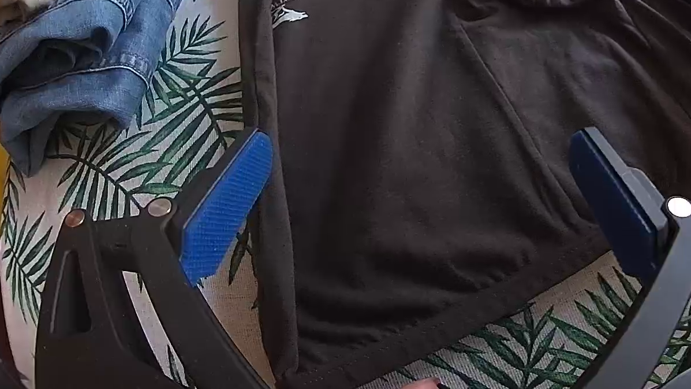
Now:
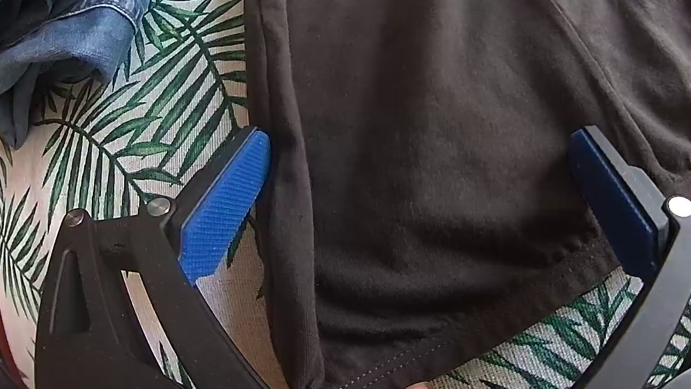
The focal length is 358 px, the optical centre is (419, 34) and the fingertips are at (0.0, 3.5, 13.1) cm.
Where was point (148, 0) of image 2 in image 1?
[156, 60]
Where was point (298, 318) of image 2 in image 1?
[283, 322]
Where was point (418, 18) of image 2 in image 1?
[380, 94]
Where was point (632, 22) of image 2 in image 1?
[567, 96]
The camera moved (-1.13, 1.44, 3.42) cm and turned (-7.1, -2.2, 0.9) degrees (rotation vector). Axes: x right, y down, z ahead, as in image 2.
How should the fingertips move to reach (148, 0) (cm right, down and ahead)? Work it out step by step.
Same point in image 1: (156, 60)
Lens distortion: significant, but it mostly cancels in the depth
With the camera's turn undone = (156, 60) rotated by (7.1, 2.2, -0.9) degrees = (177, 19)
Parallax in x = 177 - 148 = 29 px
Pixels from centre = 177 - 419 = -242 px
Depth = (focal length * move right - pixels from centre * move ahead) / parallax = (358 * (-1.13) - (-242) * 3.42) / 29 = (-404.54 - (-827.64)) / 29 = 423.1 / 29 = 14.6 cm
Right of the camera: about -14.1 cm
Down from the camera: about -1.8 cm
Offset = (right, down, depth) - fingertips = (-14.1, -1.8, 14.6) - (0.0, 3.5, 13.1) = (-14.1, -5.3, 1.5) cm
Between the fingers? no
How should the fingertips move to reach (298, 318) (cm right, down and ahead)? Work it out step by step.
Same point in image 1: (283, 322)
Lens distortion: too large to triangulate
Depth by eye: about 7.0 cm
Right of the camera: about -3.3 cm
Down from the camera: about 7.7 cm
Offset = (right, down, depth) - fingertips = (-3.3, 7.7, 7.0) - (0.0, 3.5, 13.1) = (-3.3, 4.2, -6.1) cm
Between the fingers? no
